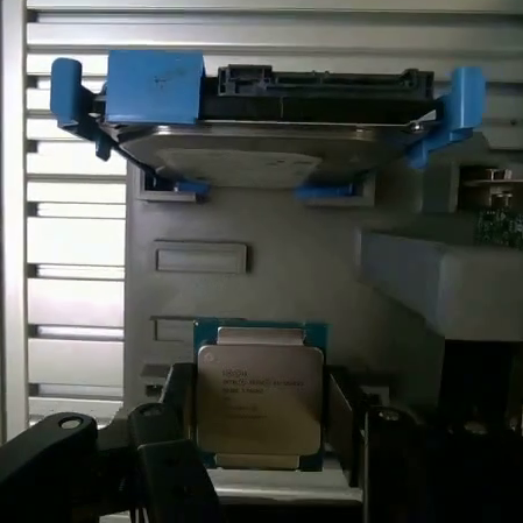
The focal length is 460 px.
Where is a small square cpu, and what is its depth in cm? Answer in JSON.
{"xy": [261, 370], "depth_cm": 13.7}
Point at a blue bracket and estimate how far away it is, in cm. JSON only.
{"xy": [463, 103], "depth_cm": 11.7}
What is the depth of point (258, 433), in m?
0.136
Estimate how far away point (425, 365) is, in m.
0.276
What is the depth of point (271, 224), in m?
0.277
